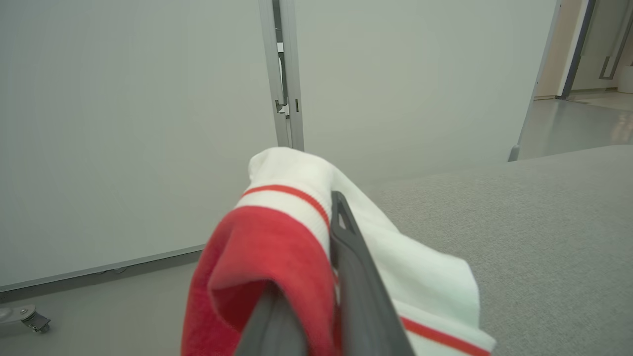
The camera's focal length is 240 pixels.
The nearer to the camera, of the jersey at pixel <277, 237> and pixel <81, 94>, is the jersey at pixel <277, 237>.
Pixel <575, 37> lies at roughly 106in from the camera.
In camera coordinates, pixel <458, 48> has a depth of 30in.
The range from the camera to pixel <169, 53> is 22in.
Seen from the camera, pixel <319, 208> lies at a depth of 3in.
Measured from the camera, pixel <441, 181> is 19in away.
The distance from the camera to pixel <265, 217> is 3in.
